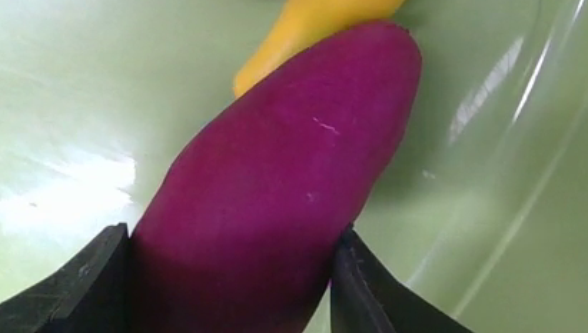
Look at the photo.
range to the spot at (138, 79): 172 mm.
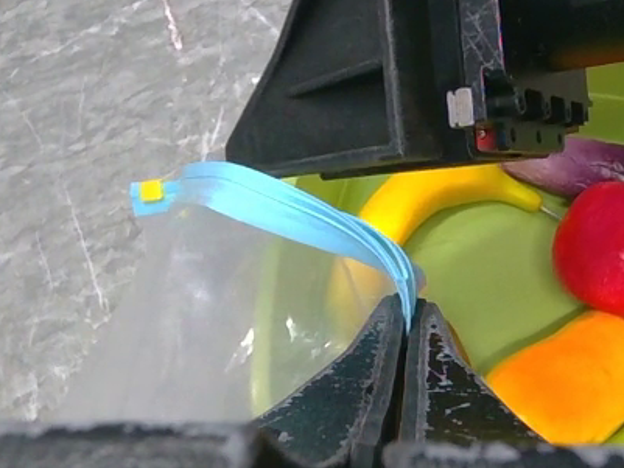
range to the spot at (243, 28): 506 mm.
